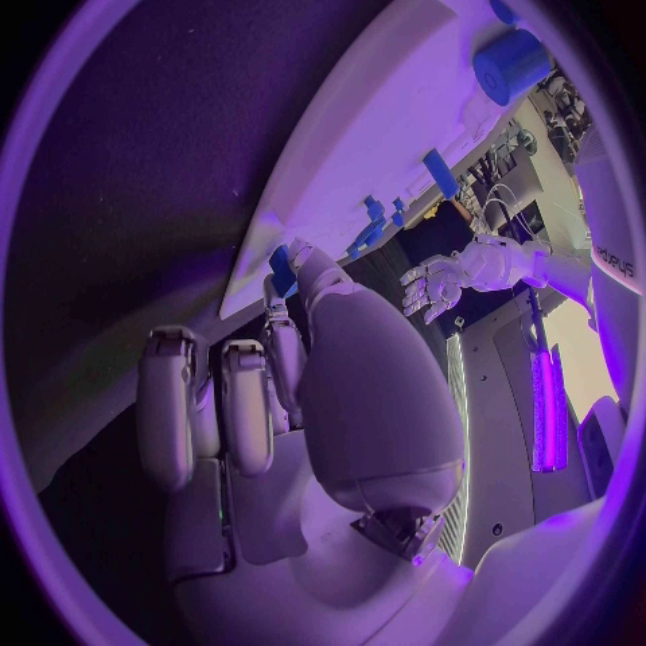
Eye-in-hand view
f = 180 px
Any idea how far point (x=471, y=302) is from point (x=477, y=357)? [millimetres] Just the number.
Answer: 795
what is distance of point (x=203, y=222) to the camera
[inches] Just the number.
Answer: 2.5
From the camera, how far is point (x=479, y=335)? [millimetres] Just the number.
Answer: 1834
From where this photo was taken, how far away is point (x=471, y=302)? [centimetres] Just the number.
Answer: 207.9
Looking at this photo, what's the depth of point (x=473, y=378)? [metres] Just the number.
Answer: 1.507
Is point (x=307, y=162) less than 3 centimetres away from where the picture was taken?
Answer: no
